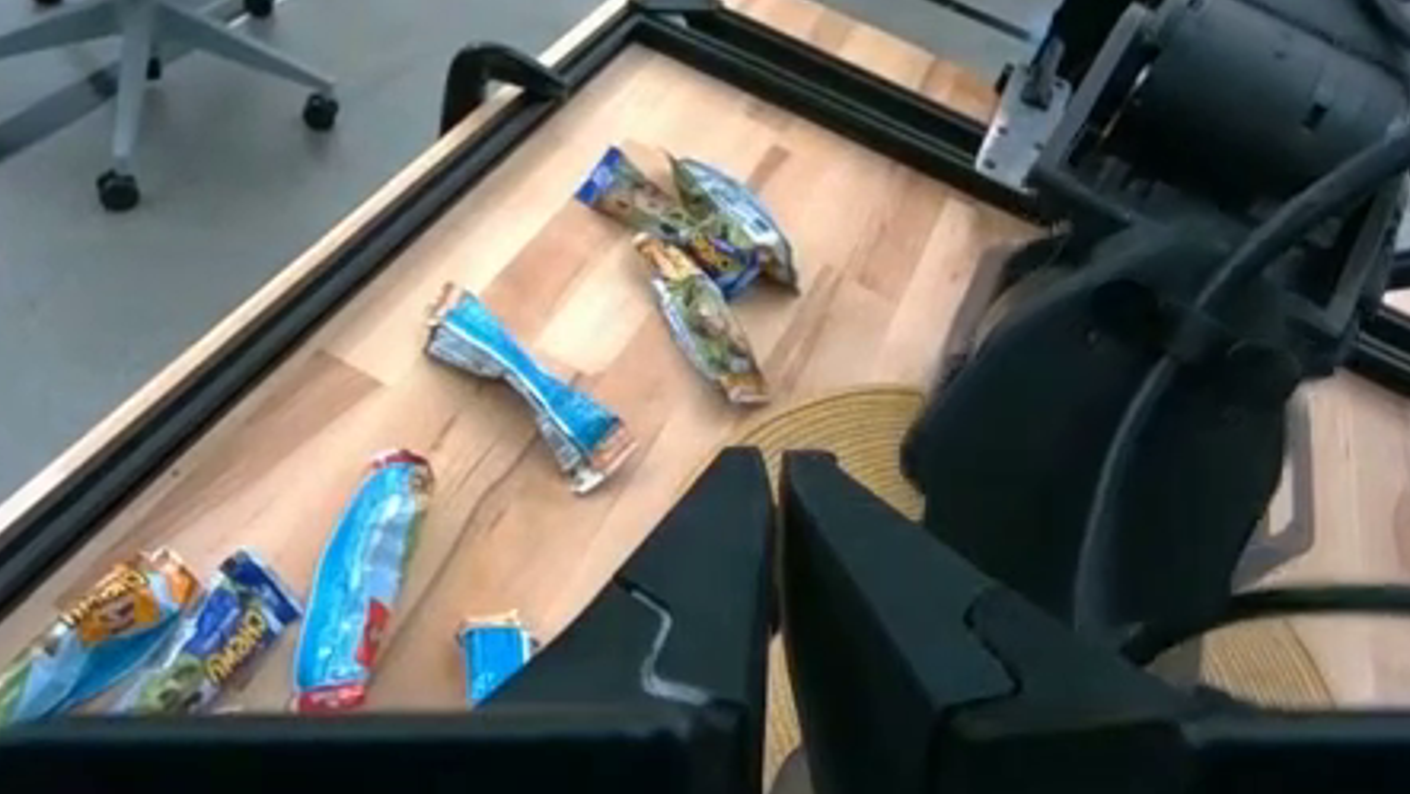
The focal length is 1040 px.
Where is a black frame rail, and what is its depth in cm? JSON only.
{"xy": [674, 20], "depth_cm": 81.8}
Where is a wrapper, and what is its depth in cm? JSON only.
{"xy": [362, 569], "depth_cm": 43.5}
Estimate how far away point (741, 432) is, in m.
0.566
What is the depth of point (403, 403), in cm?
52.7
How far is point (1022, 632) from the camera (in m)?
0.067
